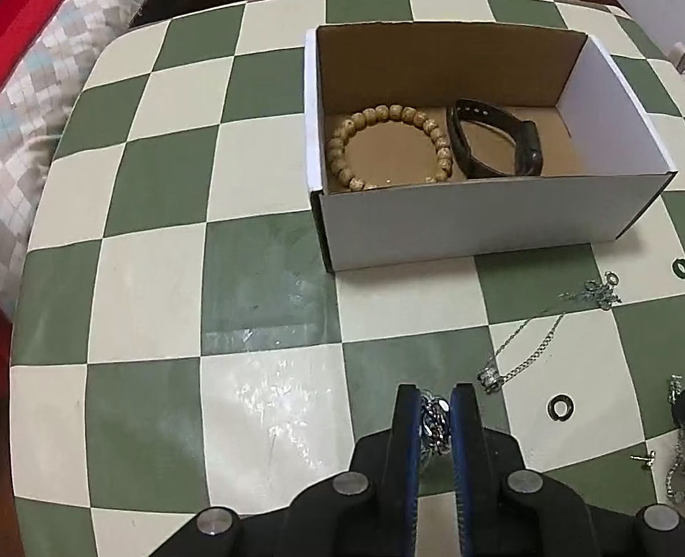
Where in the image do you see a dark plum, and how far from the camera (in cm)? not in the image
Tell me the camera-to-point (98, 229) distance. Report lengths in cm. 25.8 centimeters
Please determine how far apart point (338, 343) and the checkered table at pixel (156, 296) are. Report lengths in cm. 10.8 centimeters
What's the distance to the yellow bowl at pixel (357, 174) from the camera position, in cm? not in view
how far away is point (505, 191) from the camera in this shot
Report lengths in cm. 17.8 centimeters
